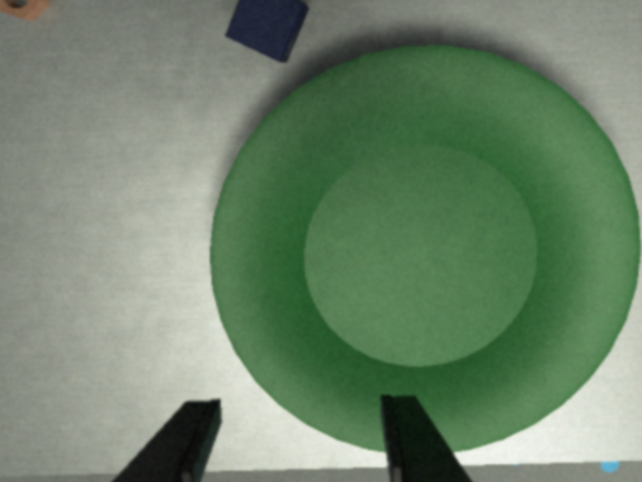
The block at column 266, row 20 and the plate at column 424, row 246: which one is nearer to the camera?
The block

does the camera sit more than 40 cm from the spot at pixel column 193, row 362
No

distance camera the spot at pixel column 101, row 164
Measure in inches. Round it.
Roughly 10 in

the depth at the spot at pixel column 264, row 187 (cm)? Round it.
Roughly 25 cm

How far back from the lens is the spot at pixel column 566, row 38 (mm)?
Roughly 243 mm

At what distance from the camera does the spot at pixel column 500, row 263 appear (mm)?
Roughly 263 mm

